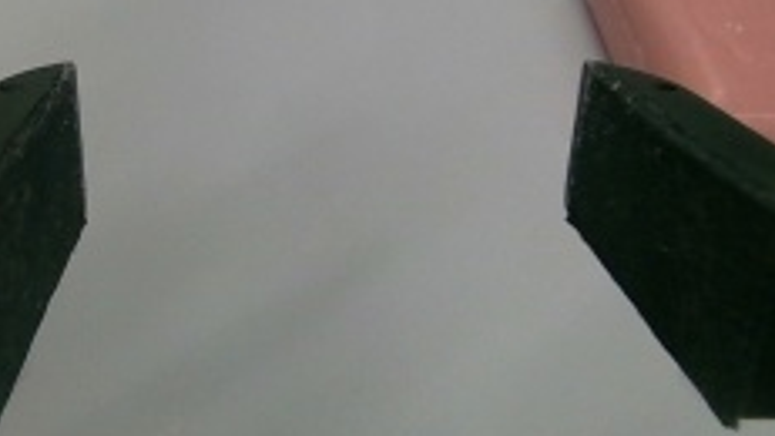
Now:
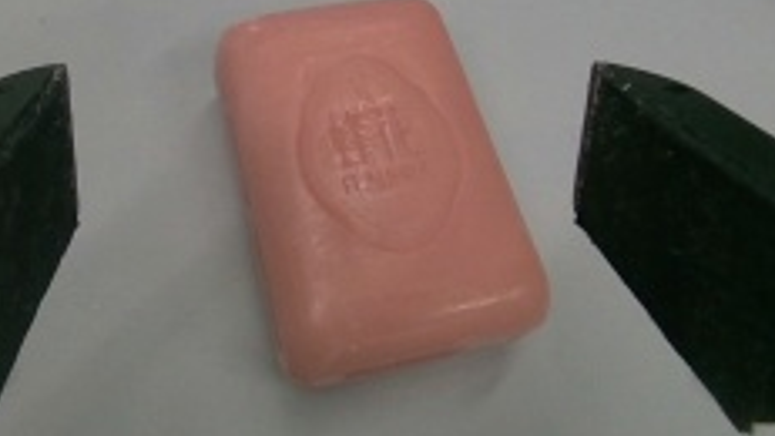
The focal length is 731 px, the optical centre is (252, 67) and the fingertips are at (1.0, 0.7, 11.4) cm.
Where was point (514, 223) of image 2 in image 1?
out of view
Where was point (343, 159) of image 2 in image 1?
[715, 11]
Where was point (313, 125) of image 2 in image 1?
out of view
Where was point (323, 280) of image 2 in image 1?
[718, 77]
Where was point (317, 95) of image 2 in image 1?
out of view
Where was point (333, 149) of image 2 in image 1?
[707, 4]
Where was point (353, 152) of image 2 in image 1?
[722, 8]
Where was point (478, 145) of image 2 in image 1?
out of view
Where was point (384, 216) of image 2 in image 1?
[750, 48]
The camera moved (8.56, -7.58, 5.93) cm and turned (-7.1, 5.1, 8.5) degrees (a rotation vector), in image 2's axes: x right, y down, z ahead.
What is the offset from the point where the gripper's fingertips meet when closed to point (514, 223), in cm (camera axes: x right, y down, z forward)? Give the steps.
In image 1: out of view, so can't triangulate
Estimated depth ≈ 14.1 cm
Right of the camera = (x − centre x) × depth ÷ focal length = (514 − 252) × 14.1 ÷ 731 = 5.1 cm
Down from the camera = (y − centre y) × depth ÷ focal length = (223 − 67) × 14.1 ÷ 731 = 3.0 cm
Offset = (right, down, depth) − fingertips = (5.1, 3.0, 14.1) − (1.0, 0.7, 11.4) = (4.1, 2.3, 2.7) cm
Is that point where the fingertips would close? no
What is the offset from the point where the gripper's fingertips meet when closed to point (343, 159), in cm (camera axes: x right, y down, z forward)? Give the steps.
In image 1: (715, 11)
Lens distortion: small
With the camera's turn undone = (715, 11) rotated by (7.1, -5.1, -8.5) degrees = (618, -138)
Shift in y = -138 − 159 = -297 px
Pixels from centre = -138 − 67 = -205 px
Depth = (focal length × move down − pixels from centre × move ahead) ÷ shift = (731 × (-7.58) − (-205) × 5.93) ÷ (-297) = (-5540.98 − (-1215.65)) ÷ (-297) = -4325.33 ÷ (-297) = 14.6 cm
Right of the camera = (x − centre x) × depth ÷ focal length = (343 − 252) × 14.6 ÷ 731 = 1.8 cm
Down from the camera = (y − centre y) × depth ÷ focal length = (159 − 67) × 14.6 ÷ 731 = 1.8 cm
Offset = (right, down, depth) − fingertips = (1.8, 1.8, 14.6) − (1.0, 0.7, 11.4) = (0.8, 1.1, 3.2) cm
Is that point where the fingertips would close? no
